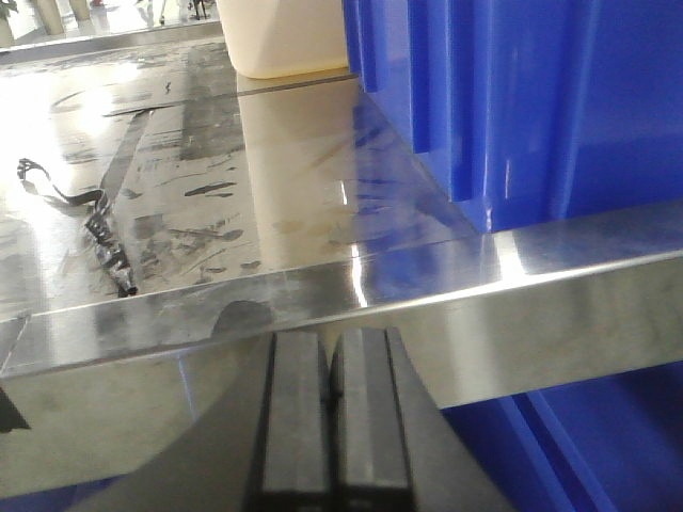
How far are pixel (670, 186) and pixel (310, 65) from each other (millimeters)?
around 391 mm
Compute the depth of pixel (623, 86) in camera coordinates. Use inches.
around 7.9 in
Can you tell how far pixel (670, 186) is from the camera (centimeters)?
around 22.4 cm
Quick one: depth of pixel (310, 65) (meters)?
around 0.543 m
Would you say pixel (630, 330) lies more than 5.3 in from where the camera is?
yes
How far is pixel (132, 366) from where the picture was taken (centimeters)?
around 16.2 cm
